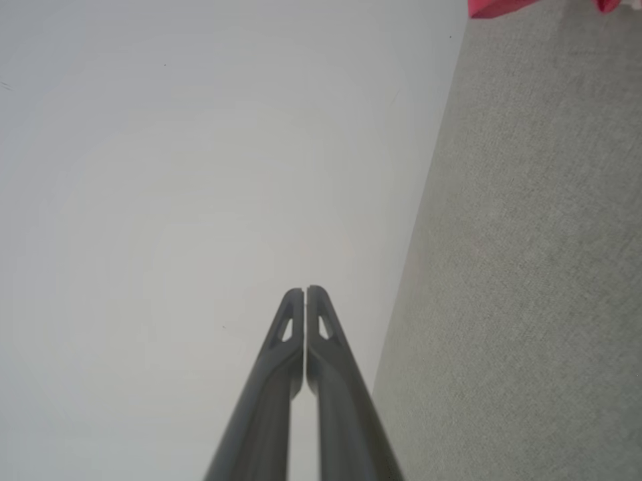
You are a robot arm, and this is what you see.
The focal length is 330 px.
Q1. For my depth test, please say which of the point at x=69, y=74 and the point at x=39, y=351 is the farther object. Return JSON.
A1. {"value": "point at x=39, y=351"}

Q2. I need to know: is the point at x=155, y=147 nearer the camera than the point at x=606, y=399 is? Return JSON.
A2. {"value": false}

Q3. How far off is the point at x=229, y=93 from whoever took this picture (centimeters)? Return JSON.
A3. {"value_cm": 49.0}

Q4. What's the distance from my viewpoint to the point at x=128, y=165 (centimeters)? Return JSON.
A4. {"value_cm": 51.0}

